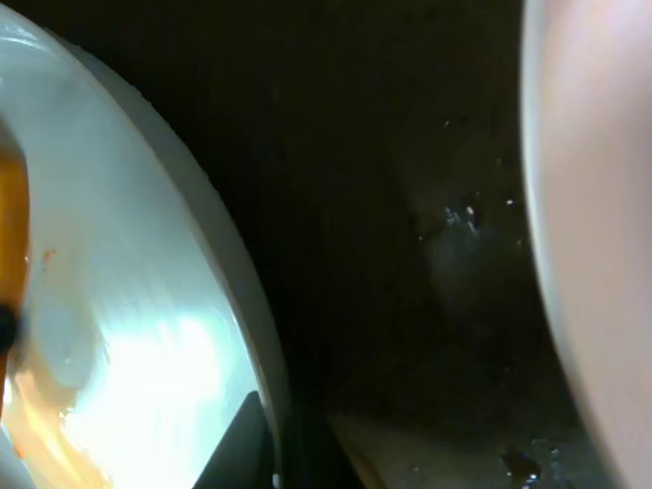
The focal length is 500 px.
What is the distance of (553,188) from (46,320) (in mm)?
136

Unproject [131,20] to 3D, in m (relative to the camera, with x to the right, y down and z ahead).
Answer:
(-0.042, -0.049, 0.103)

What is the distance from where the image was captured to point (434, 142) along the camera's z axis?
7.9cm

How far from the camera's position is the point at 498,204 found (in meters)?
0.077

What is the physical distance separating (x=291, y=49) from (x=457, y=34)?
2.9cm

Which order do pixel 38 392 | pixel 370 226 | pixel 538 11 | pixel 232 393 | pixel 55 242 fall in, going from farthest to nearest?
pixel 38 392 > pixel 55 242 > pixel 232 393 > pixel 370 226 > pixel 538 11

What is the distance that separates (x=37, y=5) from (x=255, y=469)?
12.3 cm

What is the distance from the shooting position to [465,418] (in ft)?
0.289

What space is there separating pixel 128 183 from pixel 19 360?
86mm

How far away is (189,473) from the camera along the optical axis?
0.123 m

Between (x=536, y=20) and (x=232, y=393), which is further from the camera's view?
(x=232, y=393)

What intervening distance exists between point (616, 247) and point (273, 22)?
0.212 feet

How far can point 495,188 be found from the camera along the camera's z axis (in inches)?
2.99

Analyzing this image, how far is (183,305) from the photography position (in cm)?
11.0

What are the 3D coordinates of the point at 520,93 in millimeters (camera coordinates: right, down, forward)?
(27, -21, 71)

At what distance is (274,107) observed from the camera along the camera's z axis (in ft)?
0.299

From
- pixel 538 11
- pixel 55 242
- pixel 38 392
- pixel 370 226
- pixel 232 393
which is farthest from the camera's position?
pixel 38 392

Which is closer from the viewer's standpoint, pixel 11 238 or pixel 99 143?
pixel 99 143

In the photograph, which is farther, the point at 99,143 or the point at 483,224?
the point at 99,143

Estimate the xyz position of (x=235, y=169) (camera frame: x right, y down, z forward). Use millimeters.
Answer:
(-19, -15, 99)

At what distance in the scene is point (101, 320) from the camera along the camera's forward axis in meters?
0.127

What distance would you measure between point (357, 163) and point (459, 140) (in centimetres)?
1.8

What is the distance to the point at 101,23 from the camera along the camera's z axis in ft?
0.354
